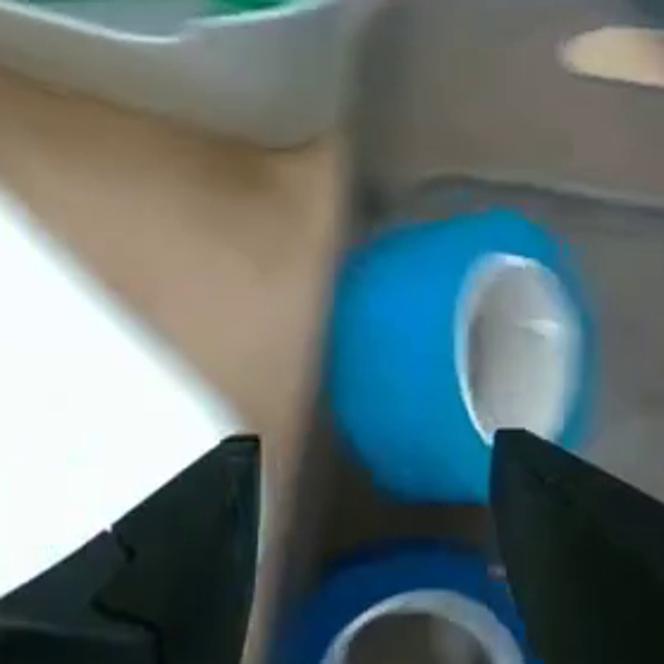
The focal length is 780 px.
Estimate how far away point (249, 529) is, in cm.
9.1
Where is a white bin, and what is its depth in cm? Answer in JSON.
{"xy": [240, 75], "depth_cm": 16.4}
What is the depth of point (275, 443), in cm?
20.1
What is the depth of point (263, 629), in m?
0.191
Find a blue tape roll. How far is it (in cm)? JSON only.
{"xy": [464, 328], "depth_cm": 16.8}
